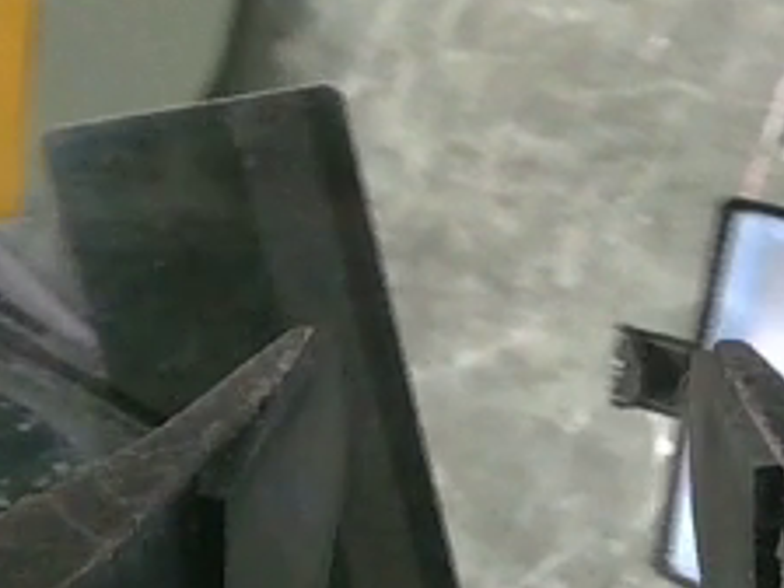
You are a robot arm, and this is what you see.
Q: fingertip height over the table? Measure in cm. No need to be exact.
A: About 19 cm
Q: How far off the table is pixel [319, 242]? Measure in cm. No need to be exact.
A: About 18 cm
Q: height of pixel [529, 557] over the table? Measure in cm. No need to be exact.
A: About 0 cm
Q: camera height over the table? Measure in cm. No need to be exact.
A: About 29 cm
